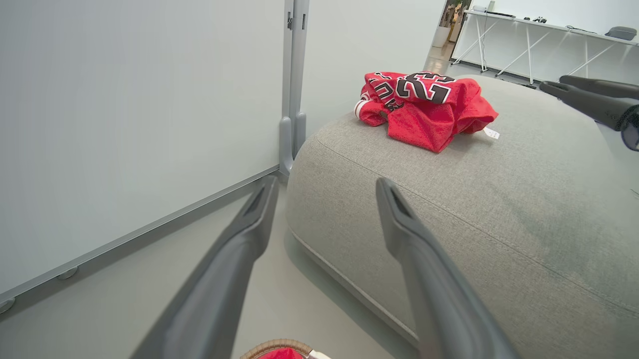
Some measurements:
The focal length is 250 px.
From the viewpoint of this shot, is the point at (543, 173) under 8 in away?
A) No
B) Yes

A

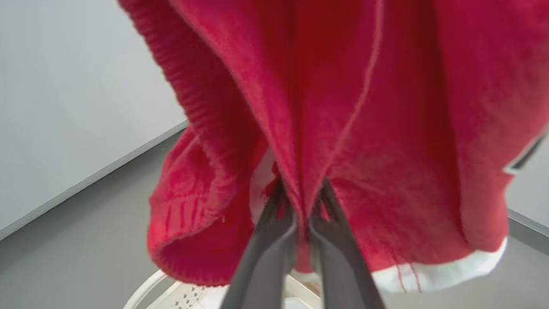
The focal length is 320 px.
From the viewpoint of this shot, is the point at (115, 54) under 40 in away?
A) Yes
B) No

A

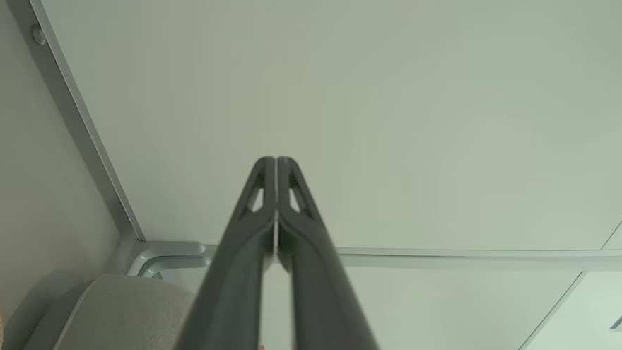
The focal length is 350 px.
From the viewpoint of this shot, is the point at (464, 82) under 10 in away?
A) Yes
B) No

B

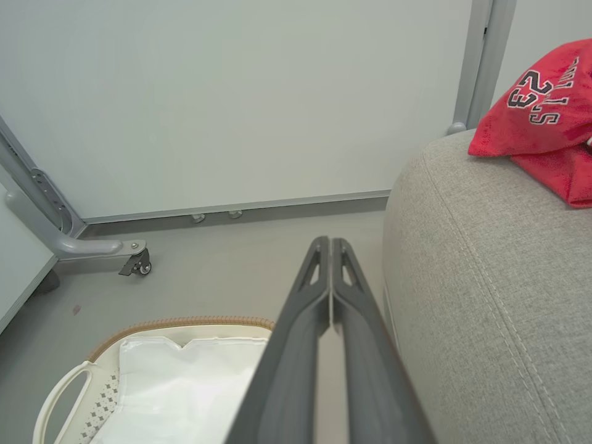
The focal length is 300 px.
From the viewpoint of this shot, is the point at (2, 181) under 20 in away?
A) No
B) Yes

A

